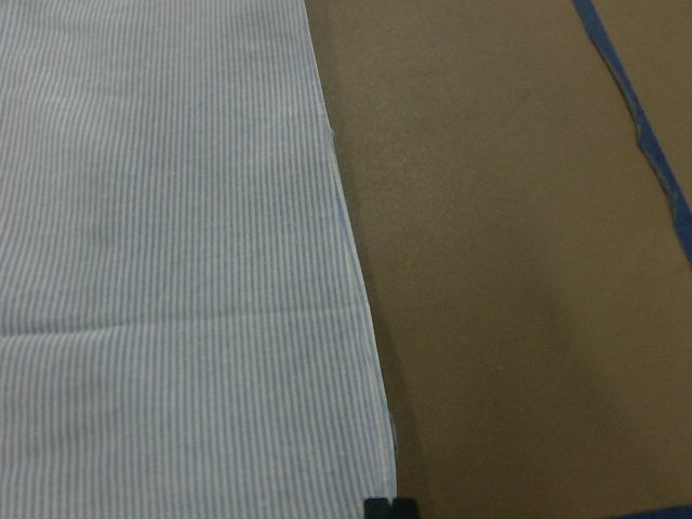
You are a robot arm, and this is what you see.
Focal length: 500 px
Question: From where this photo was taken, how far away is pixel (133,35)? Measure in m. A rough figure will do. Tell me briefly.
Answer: Maybe 0.24 m.

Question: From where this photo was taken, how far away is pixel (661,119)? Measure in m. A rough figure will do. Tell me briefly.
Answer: Maybe 0.22 m.

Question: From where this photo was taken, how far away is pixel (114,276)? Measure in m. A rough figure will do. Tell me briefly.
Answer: Maybe 0.19 m.

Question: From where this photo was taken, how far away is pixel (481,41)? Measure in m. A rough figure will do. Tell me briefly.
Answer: Maybe 0.24 m.

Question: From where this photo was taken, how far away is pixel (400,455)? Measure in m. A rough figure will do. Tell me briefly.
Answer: Maybe 0.16 m.

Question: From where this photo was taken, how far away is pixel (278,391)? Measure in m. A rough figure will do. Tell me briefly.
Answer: Maybe 0.17 m.

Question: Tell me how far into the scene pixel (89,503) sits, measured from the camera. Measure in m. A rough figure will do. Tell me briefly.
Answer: It's 0.15 m away.

